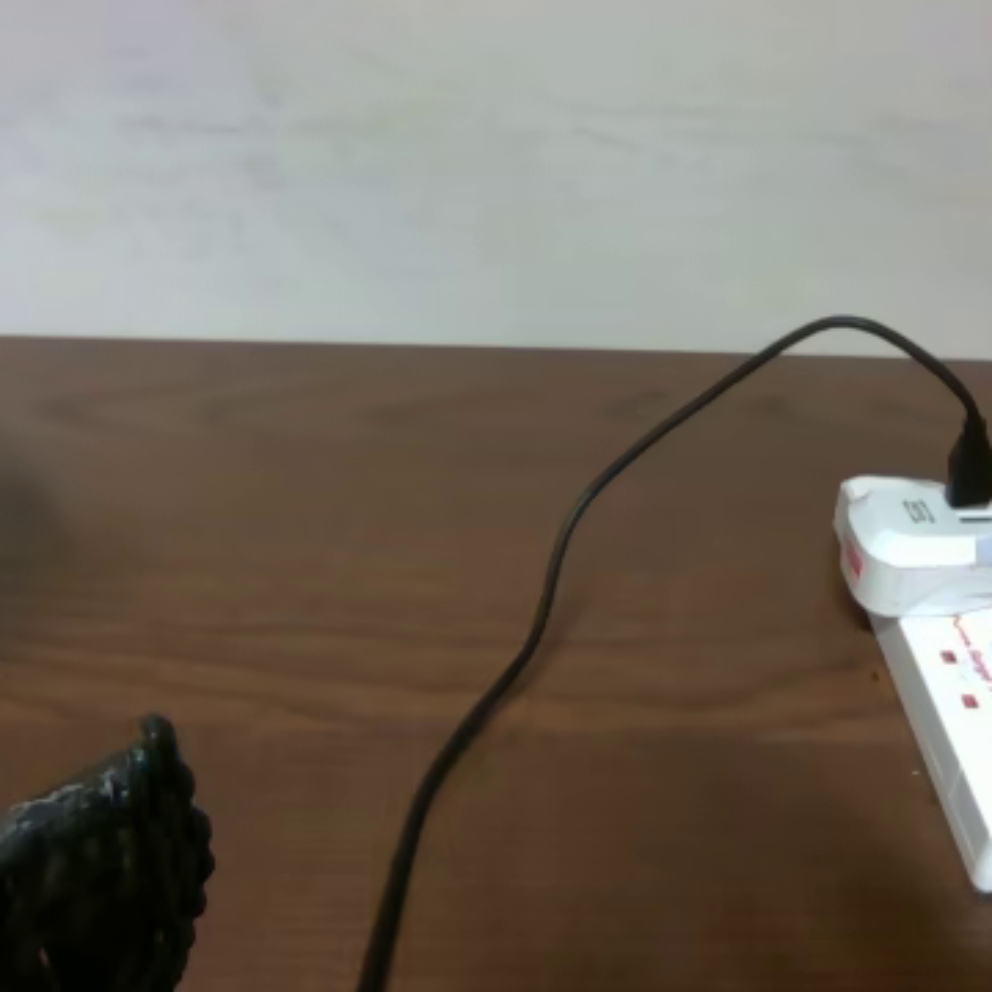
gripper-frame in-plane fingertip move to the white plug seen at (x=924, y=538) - 108 mm to the right and 81 mm down
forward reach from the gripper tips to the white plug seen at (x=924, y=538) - 221 mm
